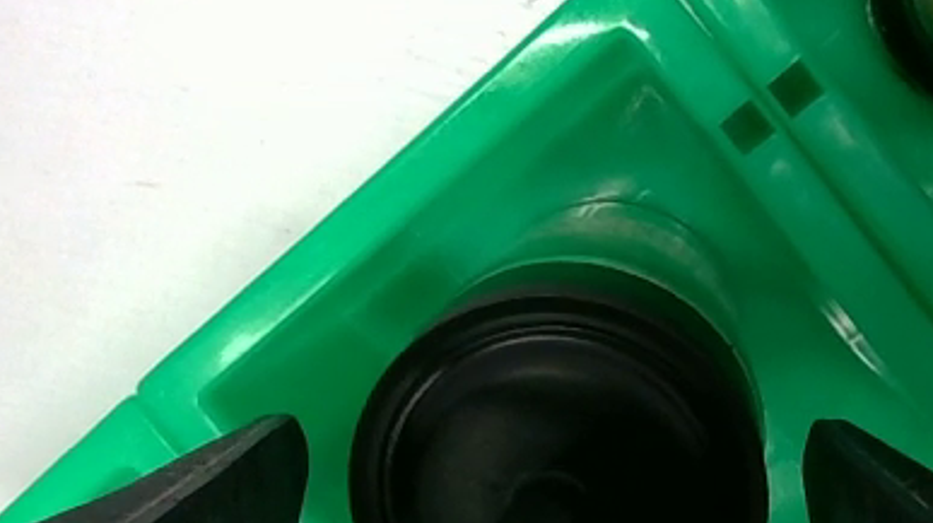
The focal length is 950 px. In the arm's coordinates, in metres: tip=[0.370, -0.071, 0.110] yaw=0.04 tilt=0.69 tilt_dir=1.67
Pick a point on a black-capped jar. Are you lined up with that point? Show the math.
Black-capped jar: at (560, 490)
Spot straight below the gripper: (553, 435)
Gap right in the picture ≈ 0.004 m
Gap up in the picture ≈ 0.002 m
Picture right, in the arm's axes = (cos(yaw), sin(yaw)) = (cos(0.04), sin(0.04)) = (0.999, 0.040)
Picture up, in the arm's axes = (-sin(yaw), cos(yaw)) = (-0.040, 0.999)
Move = gap right × picture right + gap up × picture up = 0.004 × (0.999, 0.040) + 0.002 × (-0.040, 0.999) = (0.004, 0.002) m
Target = tip + move = (0.370, -0.071) + (0.004, 0.002) = (0.374, -0.069) m
Distance to move = √(0.004² + 0.002²) = 0.004 m
Lined up (within 0.02 m)? 0.004 < 0.02, so yes
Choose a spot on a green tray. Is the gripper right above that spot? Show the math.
Green tray: at (623, 37)
Spot straight below the gripper: (553, 435)
Gap right in the picture ≈ 0.011 m
Gap up in the picture ≈ 0.063 m
Picture right, in the arm's axes = (cos(yaw), sin(yaw)) = (cos(0.04), sin(0.04)) = (0.999, 0.040)
Picture up, in the arm's axes = (-sin(yaw), cos(yaw)) = (-0.040, 0.999)
Move = gap right × picture right + gap up × picture up = 0.011 × (0.999, 0.040) + 0.063 × (-0.040, 0.999) = (0.008, 0.063) m
Target = tip + move = (0.370, -0.071) + (0.008, 0.063) = (0.378, -0.008) m
Distance to move = √(0.008² + 0.063²) = 0.064 m
Lined up (within 0.02 m)? 0.064 ≥ 0.02, so no
